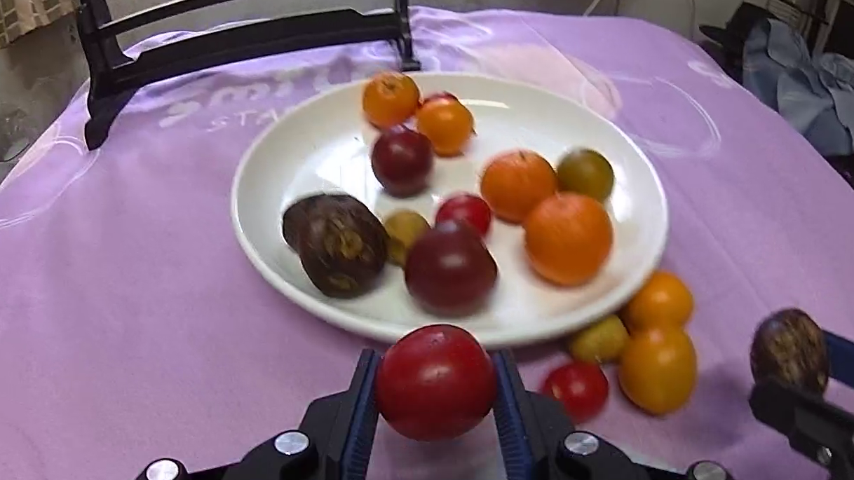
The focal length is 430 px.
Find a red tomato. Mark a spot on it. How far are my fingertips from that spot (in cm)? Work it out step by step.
Where the fingertips would meet: pixel (434, 369), depth ≈ 13.1 cm
Red tomato: pixel (435, 382), depth ≈ 9.9 cm
Forward = object depth − fingertip depth = 9.9 − 13.1 = -3.2 cm
Right of the fingertips ≈ 0.0 cm
Down from the fingertips ≈ -0.5 cm
Distance = √(forward² + right² + down²) = √((-3.2)² + 0.0² + (-0.5)²) = 3.2 cm
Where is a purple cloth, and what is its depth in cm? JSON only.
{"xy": [104, 331], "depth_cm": 19.0}
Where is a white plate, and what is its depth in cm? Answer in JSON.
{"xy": [318, 148], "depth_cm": 29.2}
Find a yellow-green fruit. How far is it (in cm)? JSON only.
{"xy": [599, 344], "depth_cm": 17.9}
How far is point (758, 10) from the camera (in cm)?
76.5
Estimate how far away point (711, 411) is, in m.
0.171
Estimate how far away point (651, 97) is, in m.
0.373
